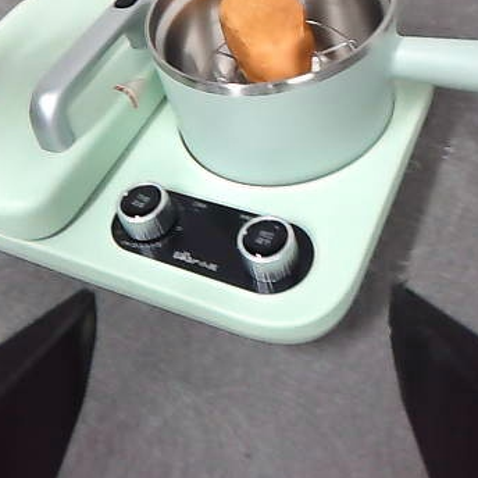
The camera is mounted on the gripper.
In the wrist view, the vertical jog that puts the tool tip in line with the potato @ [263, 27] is 0.8 centimeters up.
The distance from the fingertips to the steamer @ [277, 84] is 22.8 centimeters.
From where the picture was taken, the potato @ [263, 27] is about 38.6 centimeters away.
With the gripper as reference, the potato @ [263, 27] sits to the right.
